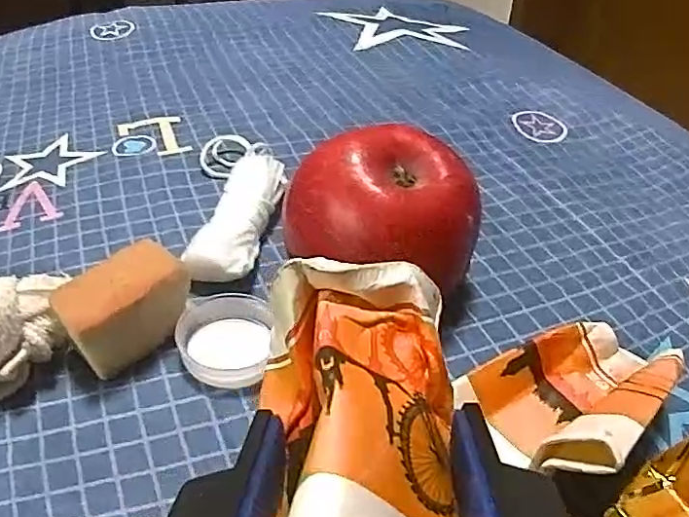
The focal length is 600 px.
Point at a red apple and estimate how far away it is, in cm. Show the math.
Position in the image: (381, 206)
Edges: (293, 175), (479, 225)
Size in pixels = √((479 − 293)² + (225 − 175)²) = 193 px
True size ≈ 7.2 cm
Distance from the camera = focal length × true size ÷ size in pixels = 600 × 7.2 ÷ 193 = 22.4 cm
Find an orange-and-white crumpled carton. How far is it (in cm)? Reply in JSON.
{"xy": [365, 421], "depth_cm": 10.8}
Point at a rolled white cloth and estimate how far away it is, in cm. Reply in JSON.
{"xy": [234, 226], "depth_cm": 25.2}
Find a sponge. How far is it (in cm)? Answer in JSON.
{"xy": [122, 304], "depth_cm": 19.2}
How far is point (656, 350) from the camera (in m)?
0.242
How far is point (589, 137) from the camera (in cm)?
39.6
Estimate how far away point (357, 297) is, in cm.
13.4
